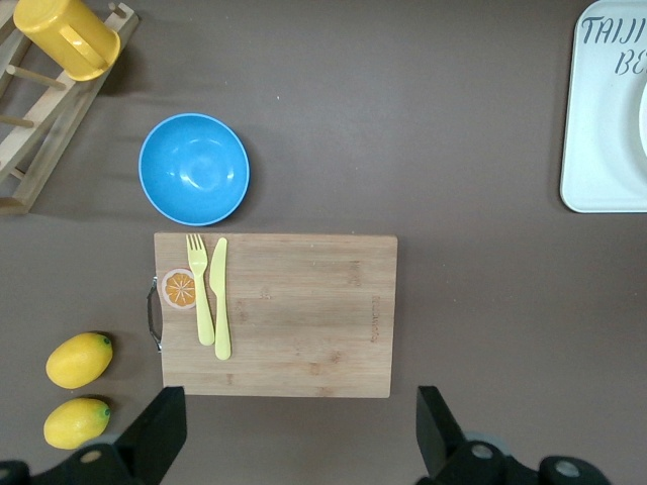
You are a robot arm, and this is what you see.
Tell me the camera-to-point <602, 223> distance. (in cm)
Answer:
53.8
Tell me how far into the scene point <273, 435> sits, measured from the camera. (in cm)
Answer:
58.7
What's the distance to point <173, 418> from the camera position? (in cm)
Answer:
13.9
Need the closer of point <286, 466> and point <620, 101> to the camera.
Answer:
point <620, 101>
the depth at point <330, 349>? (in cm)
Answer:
55.3
